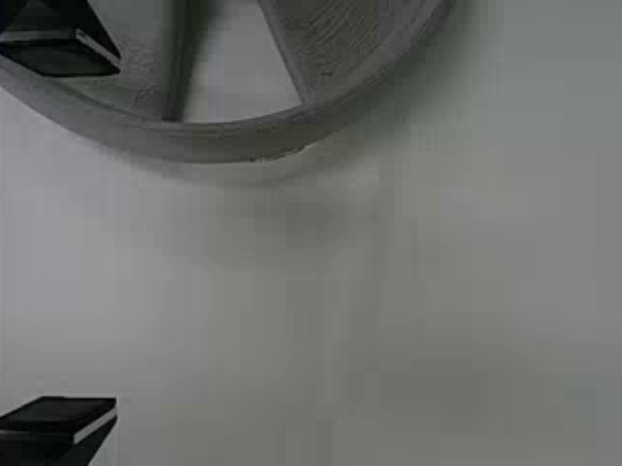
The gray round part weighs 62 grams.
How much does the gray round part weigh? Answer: 62 grams
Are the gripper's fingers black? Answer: Yes, mostly black.
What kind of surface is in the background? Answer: It is a plain, smooth, pale gray or white surface.
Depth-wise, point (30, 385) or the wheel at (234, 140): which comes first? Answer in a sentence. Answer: In the depth comparison of point (30, 385) and the wheel at (234, 140), the closer one is the wheel at (234, 140).
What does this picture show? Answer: A gray, round, spoked object like a wheel is partly in view at the top of a plain pale surface, with two black gripper fingers at the left edge.
